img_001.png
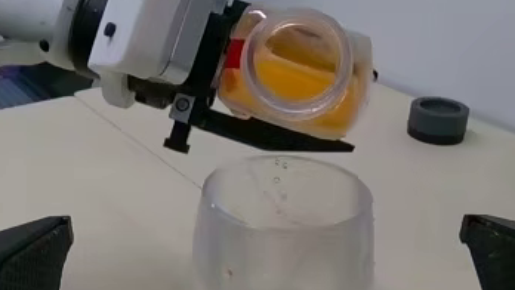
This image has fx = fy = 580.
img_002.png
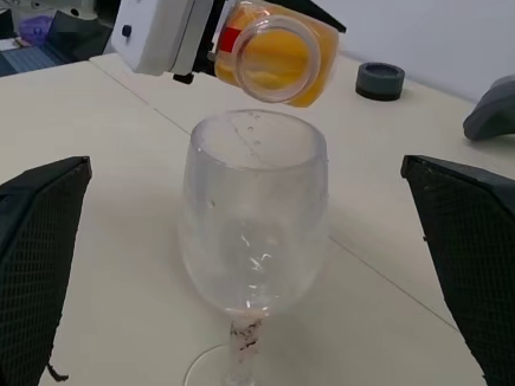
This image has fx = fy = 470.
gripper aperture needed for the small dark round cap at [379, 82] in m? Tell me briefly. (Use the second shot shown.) That'd be about 0.064 m.
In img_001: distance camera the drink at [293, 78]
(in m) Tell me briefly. About 0.227 m.
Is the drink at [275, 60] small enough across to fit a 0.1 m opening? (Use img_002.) Yep.
